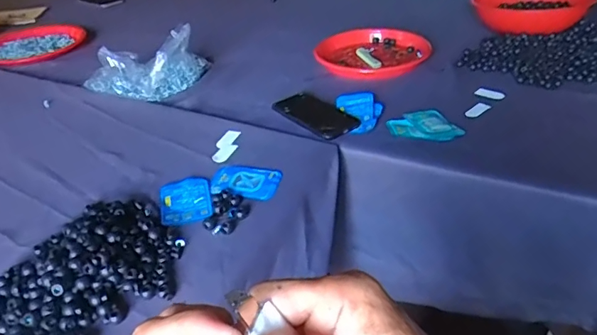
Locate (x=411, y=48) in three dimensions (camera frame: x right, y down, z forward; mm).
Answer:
(246, -258, 1050)

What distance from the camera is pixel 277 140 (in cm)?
77.8

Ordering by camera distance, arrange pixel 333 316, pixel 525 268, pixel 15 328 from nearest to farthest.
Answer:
1. pixel 333 316
2. pixel 15 328
3. pixel 525 268

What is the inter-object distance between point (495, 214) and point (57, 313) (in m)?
0.561

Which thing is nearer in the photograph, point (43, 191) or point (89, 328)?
point (89, 328)

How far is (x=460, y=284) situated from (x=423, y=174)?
0.677ft

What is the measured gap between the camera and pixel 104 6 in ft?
5.351

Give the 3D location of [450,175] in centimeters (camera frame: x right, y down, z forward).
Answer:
(21.7, 1.2, 69.0)

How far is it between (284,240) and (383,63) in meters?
0.512

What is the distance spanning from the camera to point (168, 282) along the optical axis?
1.736 ft

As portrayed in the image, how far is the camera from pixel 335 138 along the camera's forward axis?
77.0cm

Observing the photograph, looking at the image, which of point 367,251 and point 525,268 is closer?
point 525,268

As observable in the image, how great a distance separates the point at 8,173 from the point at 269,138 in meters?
0.407

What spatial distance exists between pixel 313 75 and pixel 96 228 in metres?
0.546

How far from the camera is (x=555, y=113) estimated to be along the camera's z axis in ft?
2.580

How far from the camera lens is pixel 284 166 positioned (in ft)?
2.329

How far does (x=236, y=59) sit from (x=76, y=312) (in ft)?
2.341

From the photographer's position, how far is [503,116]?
792 millimetres

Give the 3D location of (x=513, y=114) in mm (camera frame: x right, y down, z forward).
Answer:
(353, -87, 797)

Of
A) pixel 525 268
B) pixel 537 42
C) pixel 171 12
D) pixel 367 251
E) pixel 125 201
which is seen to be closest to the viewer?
pixel 125 201

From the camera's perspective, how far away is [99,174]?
0.721 metres

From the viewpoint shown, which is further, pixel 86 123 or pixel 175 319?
pixel 86 123

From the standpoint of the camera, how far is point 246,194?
66.2 cm
